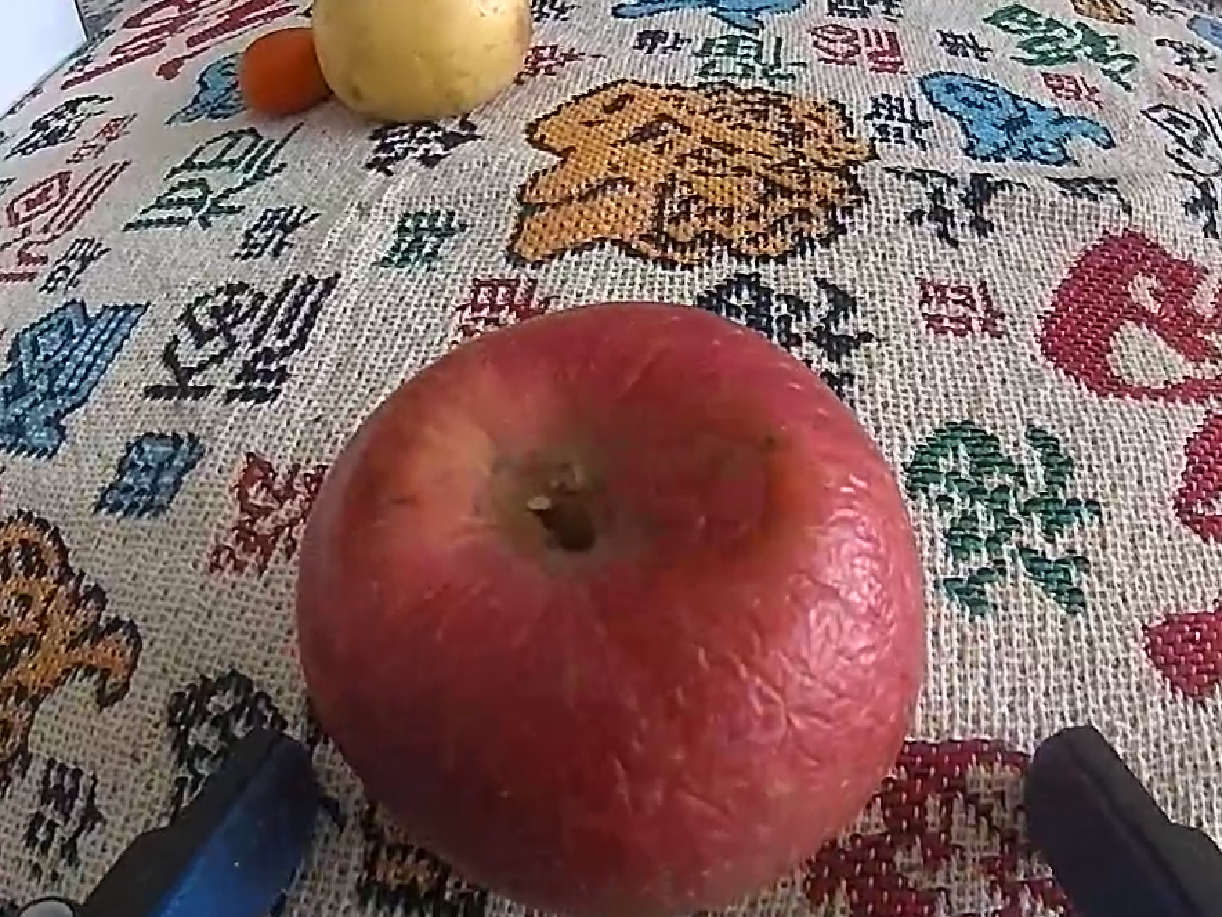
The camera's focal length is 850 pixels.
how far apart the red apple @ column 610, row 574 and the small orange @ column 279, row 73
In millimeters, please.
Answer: Estimated: 229 mm.
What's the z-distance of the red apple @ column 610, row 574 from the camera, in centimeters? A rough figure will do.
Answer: It's about 8 cm away.
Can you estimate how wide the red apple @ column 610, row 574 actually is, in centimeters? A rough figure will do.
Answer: Approximately 6 cm.
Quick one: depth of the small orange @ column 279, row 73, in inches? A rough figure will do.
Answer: 9 in or so.
